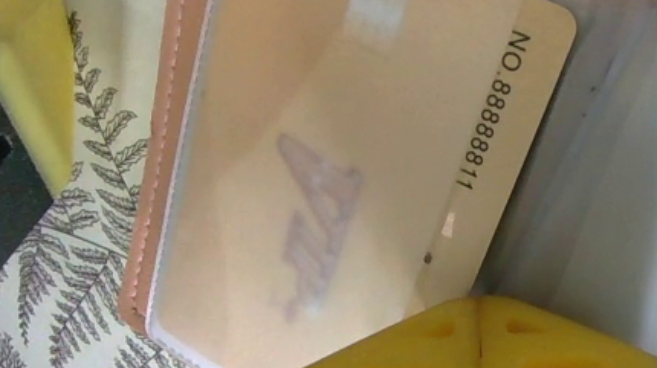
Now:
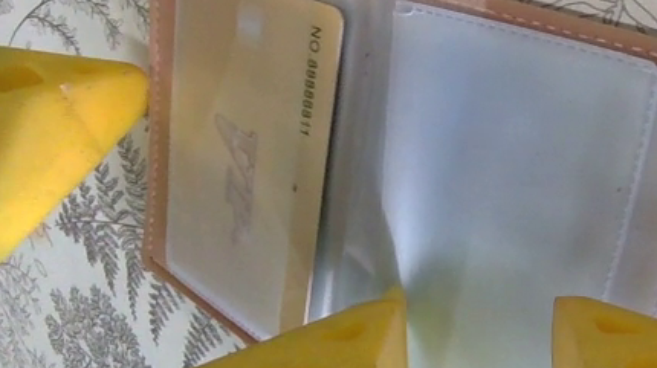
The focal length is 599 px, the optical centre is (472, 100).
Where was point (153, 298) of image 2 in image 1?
[58, 321]
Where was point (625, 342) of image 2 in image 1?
on the gripper
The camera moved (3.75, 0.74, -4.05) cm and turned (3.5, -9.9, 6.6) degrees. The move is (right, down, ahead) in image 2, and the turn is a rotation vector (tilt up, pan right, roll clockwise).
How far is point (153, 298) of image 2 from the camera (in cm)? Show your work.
Match in image 1: (58, 321)
Lens distortion: small
Corrected for the turn = (58, 321) rotated by (-3.5, 9.9, -6.6) degrees = (215, 379)
Shift in y = 379 − 298 = 81 px
Pixels from centre = 379 − 100 = 279 px
Depth = (focal length × move down − pixels from centre × move ahead) / shift = (599 × 0.74 − 279 × (-4.05)) / 81 = (443.26 − (-1129.95)) / 81 = 1573.21 / 81 = 19.4 cm
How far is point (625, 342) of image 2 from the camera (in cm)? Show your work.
Match in image 1: it moves with the camera, so can't triangulate
Depth ≈ 7.4 cm
